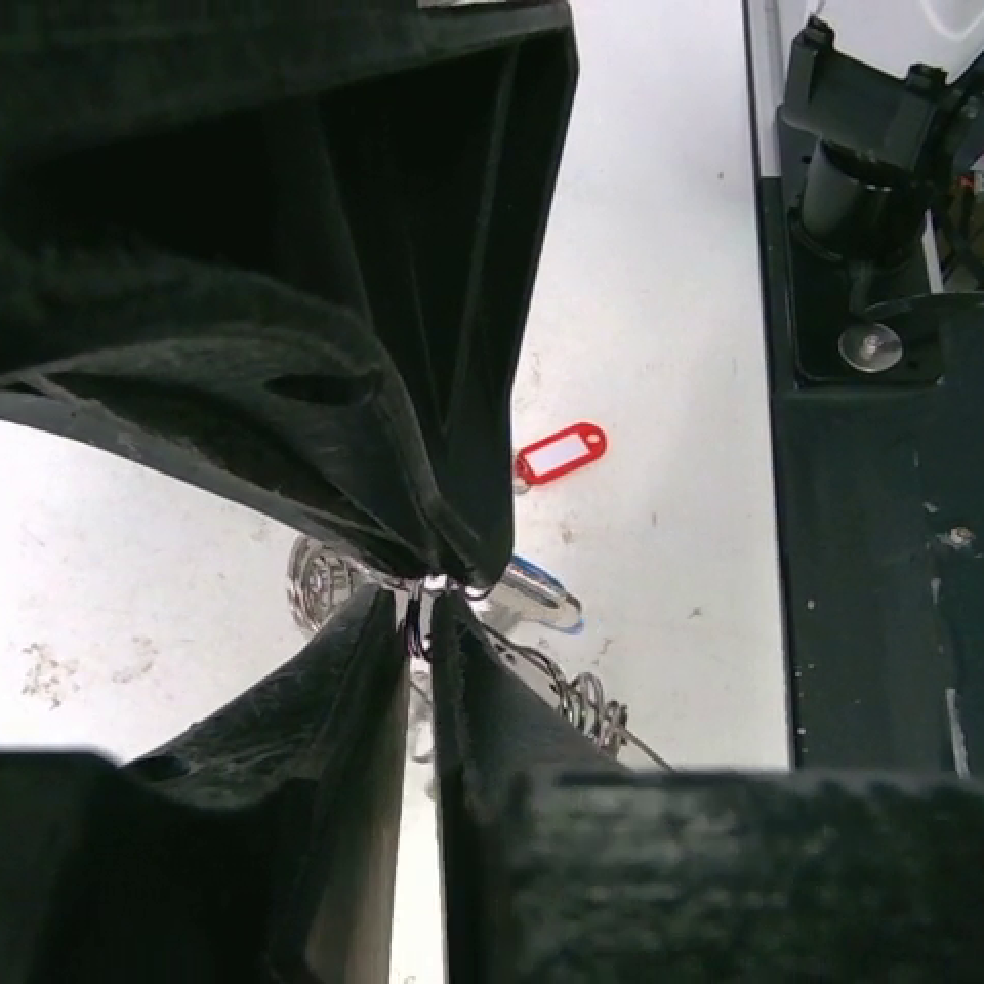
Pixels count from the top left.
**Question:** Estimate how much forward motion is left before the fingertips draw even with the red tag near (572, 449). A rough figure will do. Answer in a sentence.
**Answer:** I'd say 22 cm.

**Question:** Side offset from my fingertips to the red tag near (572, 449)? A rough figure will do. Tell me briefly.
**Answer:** Roughly 7 cm right for the red tag near (572, 449).

